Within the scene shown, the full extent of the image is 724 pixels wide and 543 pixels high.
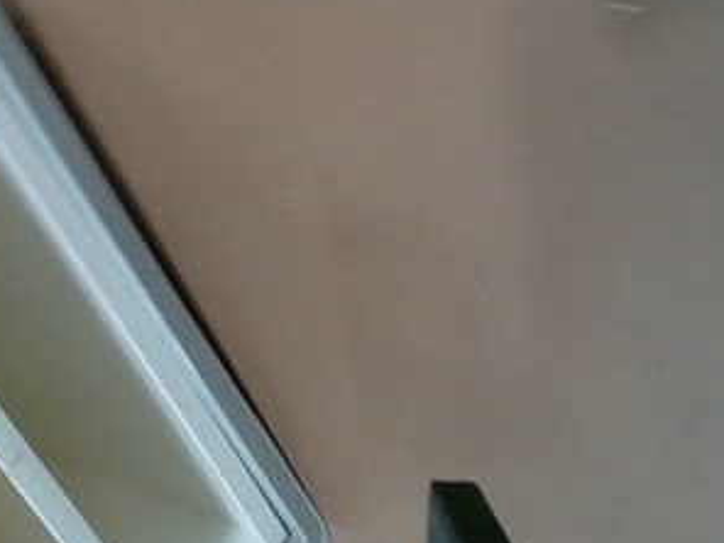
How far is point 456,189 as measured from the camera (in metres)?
0.257

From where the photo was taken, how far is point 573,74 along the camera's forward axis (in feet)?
0.705

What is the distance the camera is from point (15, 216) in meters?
0.350

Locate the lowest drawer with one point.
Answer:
[40, 338]

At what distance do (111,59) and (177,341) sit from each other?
0.394 feet

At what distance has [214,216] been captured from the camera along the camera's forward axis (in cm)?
33.1

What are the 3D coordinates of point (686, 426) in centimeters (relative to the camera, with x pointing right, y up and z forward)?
(8.2, -3.9, 26.6)

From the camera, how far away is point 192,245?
1.157ft

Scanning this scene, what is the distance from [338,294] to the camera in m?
0.319

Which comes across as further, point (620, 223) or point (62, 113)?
point (62, 113)

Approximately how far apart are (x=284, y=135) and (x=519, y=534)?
16.2 centimetres

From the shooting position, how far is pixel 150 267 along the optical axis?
1.201ft

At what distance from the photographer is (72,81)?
329 mm

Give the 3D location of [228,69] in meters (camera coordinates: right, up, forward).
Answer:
(-0.040, 0.060, 0.277)

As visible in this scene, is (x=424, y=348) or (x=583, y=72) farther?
(x=424, y=348)

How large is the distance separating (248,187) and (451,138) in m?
0.086

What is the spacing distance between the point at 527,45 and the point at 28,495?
229 mm

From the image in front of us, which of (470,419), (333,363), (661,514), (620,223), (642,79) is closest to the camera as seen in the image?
(642,79)
